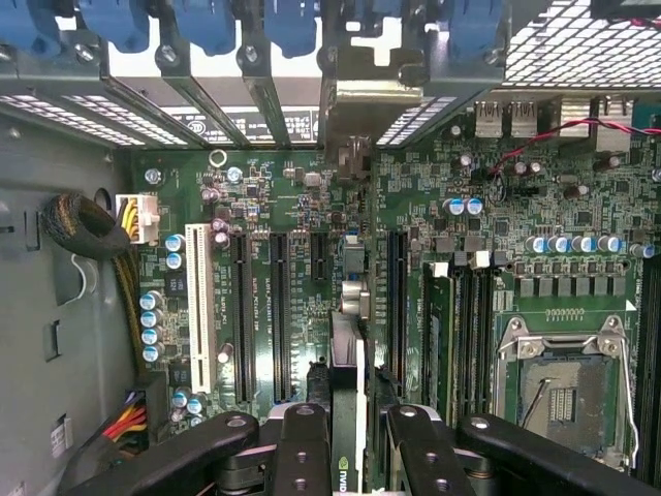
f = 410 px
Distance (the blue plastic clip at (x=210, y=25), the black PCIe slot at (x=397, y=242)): 14.1 centimeters
